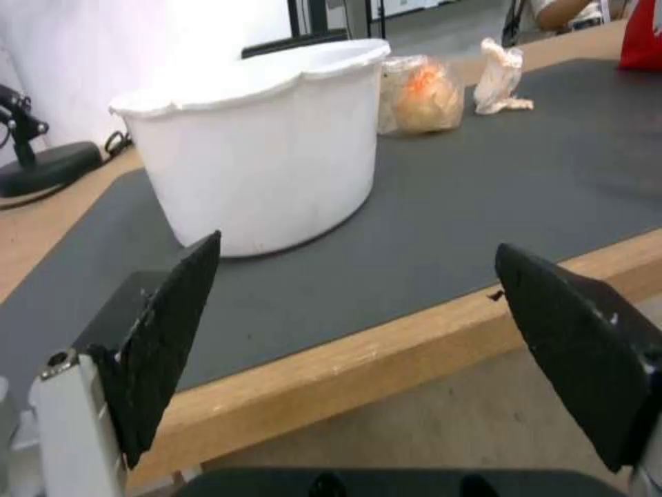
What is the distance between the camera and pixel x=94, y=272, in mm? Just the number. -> 267
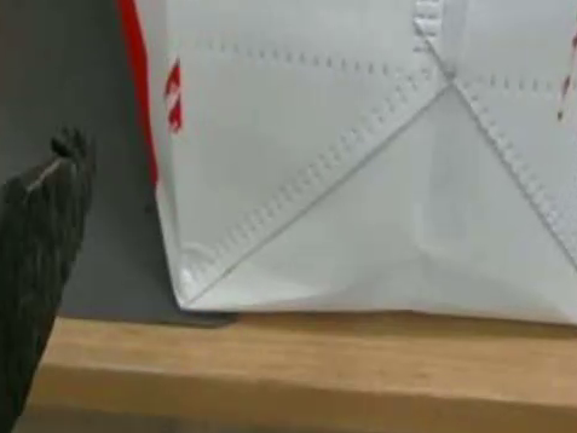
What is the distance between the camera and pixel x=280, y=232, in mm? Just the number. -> 245
